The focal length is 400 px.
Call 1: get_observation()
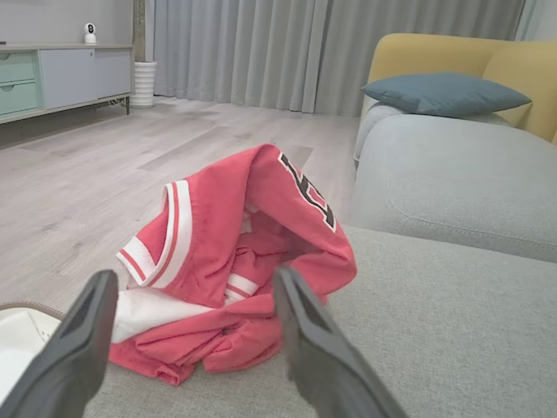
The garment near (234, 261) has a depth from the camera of 29.8 cm.
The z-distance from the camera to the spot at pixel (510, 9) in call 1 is 346.2 cm.
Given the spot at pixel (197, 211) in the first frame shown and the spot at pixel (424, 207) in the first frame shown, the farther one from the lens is the spot at pixel (424, 207) in the first frame shown.
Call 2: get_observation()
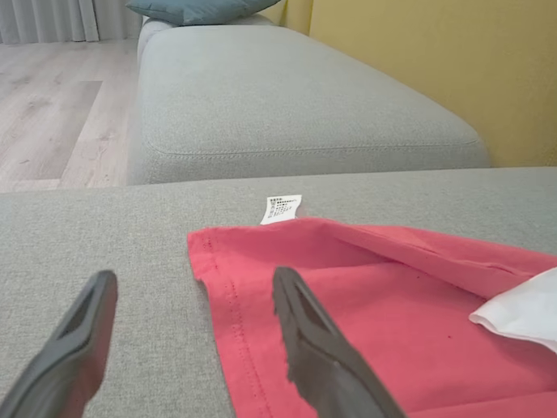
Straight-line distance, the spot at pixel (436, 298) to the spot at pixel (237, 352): 12.7 cm.
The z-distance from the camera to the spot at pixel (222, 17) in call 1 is 379.5 cm.
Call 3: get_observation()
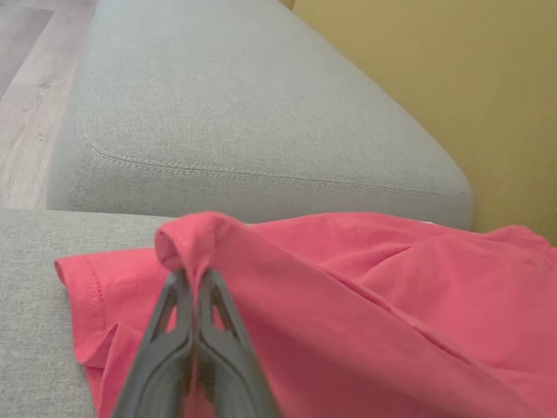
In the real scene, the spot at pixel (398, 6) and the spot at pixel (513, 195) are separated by 48.6 cm, point to point.
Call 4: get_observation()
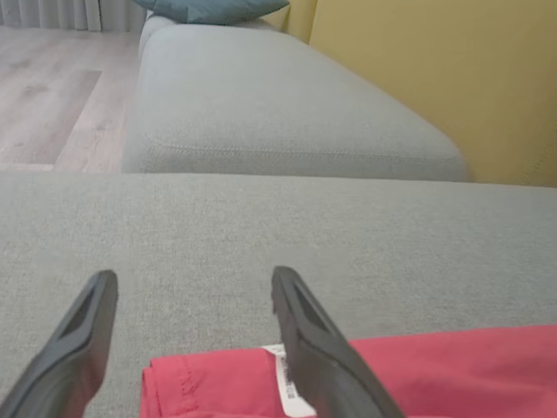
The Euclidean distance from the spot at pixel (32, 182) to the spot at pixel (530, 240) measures 46.0 cm.
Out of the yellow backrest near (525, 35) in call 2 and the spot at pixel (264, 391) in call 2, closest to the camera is the spot at pixel (264, 391) in call 2.
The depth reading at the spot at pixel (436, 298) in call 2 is 25.7 cm.
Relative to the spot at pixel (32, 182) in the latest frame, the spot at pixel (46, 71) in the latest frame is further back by 165.2 cm.
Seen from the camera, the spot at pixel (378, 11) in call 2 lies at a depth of 109.4 cm.
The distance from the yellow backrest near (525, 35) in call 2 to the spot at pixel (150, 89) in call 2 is 62.2 cm.
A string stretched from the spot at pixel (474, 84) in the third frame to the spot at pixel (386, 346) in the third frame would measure 65.8 cm.
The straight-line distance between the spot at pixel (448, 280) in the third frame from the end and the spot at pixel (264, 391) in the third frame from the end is 13.4 cm.
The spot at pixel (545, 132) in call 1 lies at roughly 168.9 cm from the camera.
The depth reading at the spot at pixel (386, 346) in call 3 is 13.5 cm.
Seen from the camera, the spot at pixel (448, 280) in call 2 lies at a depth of 25.7 cm.
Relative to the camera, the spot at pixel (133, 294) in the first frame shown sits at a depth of 26.3 cm.
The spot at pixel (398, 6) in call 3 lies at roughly 89.2 cm from the camera.
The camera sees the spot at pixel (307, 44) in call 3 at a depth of 88.4 cm.
